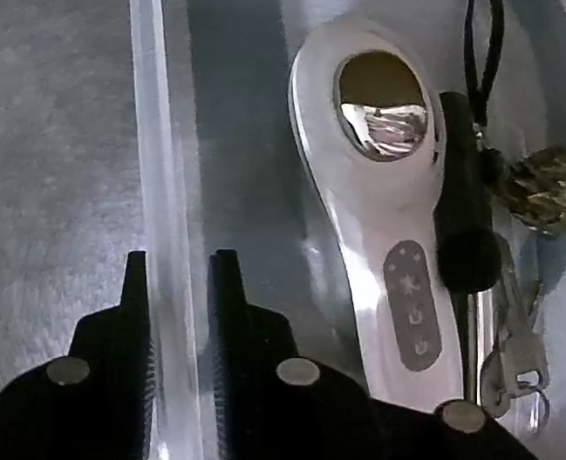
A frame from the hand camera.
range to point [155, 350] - 90 mm
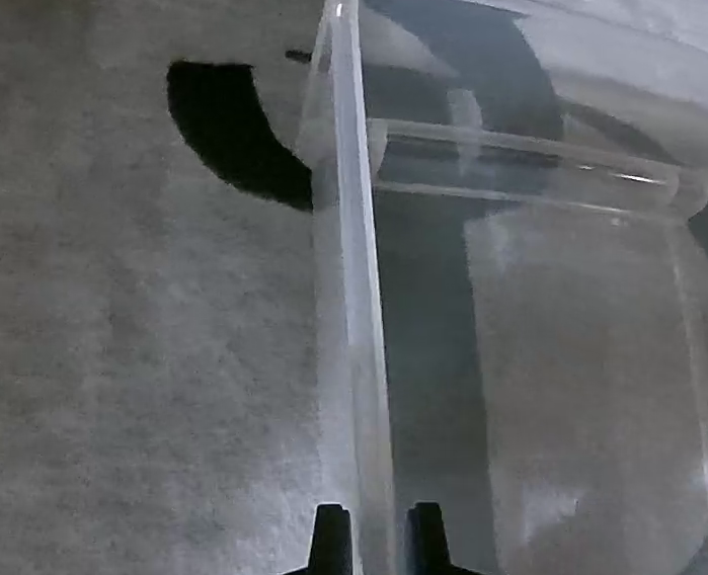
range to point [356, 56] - 128 mm
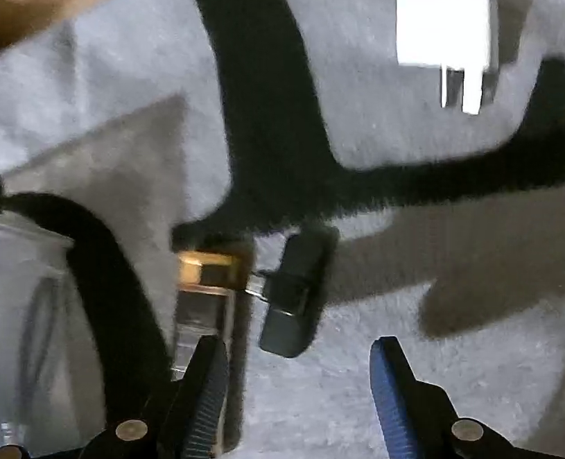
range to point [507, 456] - 62 mm
